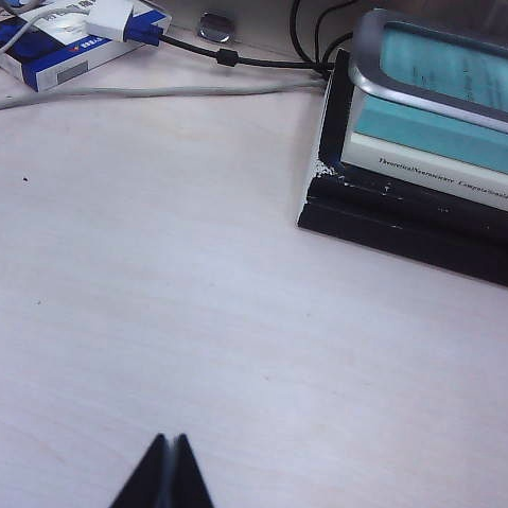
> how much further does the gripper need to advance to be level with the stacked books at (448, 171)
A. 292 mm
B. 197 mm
A
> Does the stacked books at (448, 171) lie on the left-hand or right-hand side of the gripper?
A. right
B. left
A
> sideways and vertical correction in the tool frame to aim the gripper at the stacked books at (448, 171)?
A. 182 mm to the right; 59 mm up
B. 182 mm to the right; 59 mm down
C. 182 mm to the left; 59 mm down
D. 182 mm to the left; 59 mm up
B
